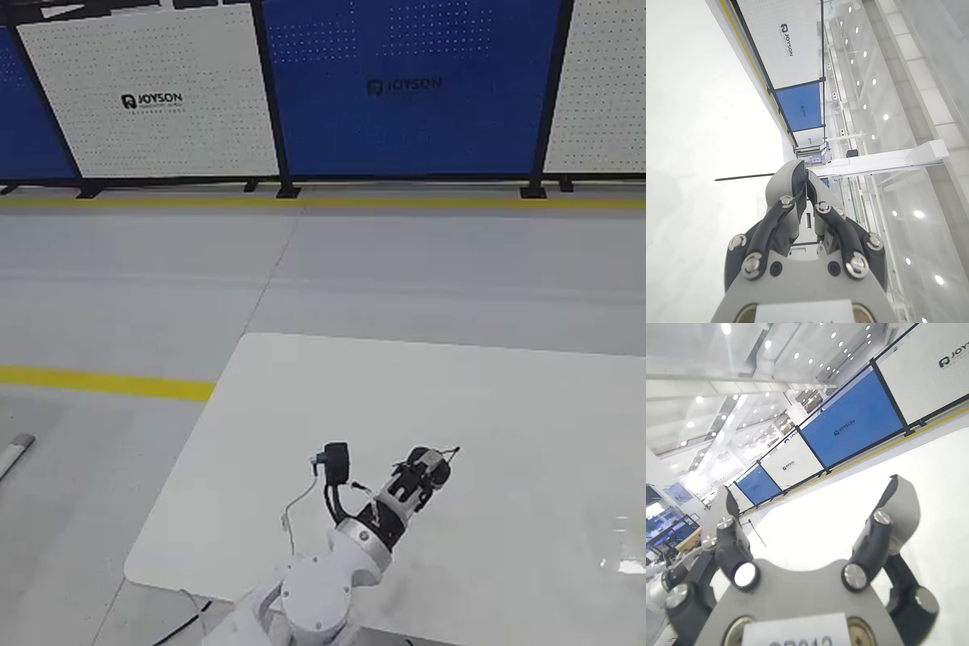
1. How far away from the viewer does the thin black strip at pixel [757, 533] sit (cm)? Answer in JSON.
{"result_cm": 73}
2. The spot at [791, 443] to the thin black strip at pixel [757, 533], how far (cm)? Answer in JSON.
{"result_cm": 223}
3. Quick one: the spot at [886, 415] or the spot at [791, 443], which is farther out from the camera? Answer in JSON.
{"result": "spot at [791, 443]"}
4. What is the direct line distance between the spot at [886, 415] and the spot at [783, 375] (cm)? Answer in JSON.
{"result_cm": 737}
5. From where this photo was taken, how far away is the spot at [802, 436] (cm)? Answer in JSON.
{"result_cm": 256}
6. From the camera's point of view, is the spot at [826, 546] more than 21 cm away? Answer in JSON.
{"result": true}
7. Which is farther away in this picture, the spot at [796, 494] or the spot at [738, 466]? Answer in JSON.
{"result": "spot at [738, 466]"}
